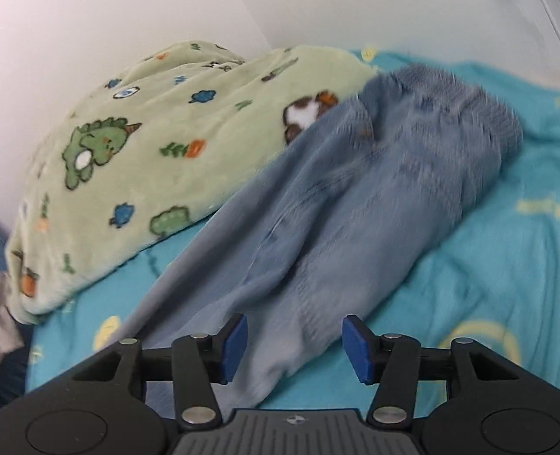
1. From this vantage point, how far off is point [115, 241]? Answer in a sentence.
Point [115, 241] is at a depth of 50.9 centimeters.
2. Now find how far point [390, 178] is from point [108, 131]. Tell me briefly.
Straight-line distance, point [108, 131] to point [390, 178]: 57.2 centimeters.
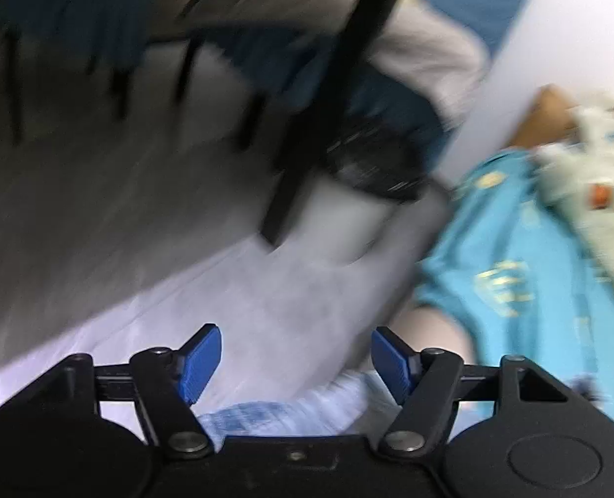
3. From this vantage point, how far off is point [9, 381]? Answer in a sentence.
Point [9, 381] is at a depth of 39.9 centimeters.
4. Now find how far point [278, 270] is from point [510, 378]. Tell me briefly.
Straight-line distance, point [510, 378] to point [278, 270]: 68.2 centimeters.
